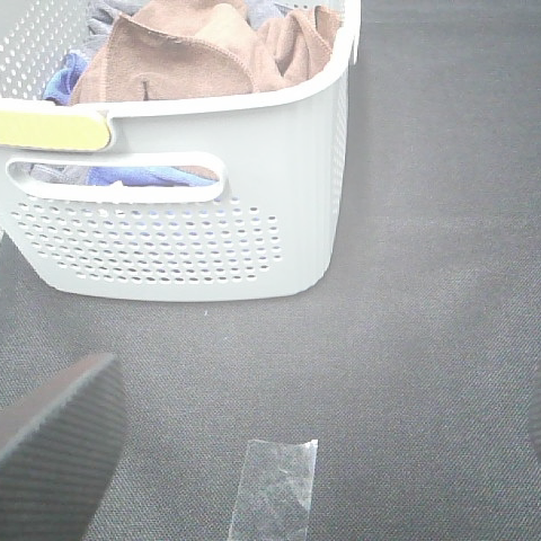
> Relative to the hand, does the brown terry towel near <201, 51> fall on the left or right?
left
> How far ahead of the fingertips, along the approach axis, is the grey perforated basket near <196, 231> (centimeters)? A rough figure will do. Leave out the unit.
23
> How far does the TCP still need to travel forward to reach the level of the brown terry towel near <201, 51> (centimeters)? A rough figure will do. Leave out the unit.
37
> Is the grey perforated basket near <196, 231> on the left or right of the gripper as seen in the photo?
left
